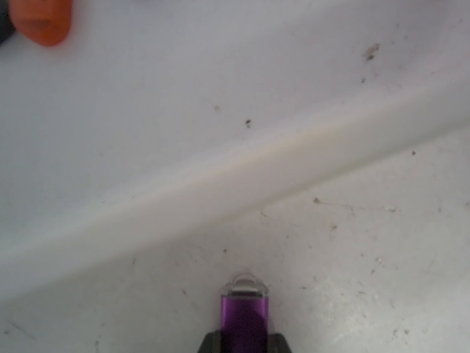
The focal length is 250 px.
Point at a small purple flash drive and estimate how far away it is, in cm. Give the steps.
Location: (244, 298)
Endpoints: (221, 351), (266, 351)
Size in the image = 266 - 221 = 45 px
Real size ≈ 1.5 cm
Depth = focal length × real size / size in the image = 250 × 1.5 / 45 = 8.3 cm
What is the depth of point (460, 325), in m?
0.097
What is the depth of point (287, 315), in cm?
9.8
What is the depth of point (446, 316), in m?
0.096
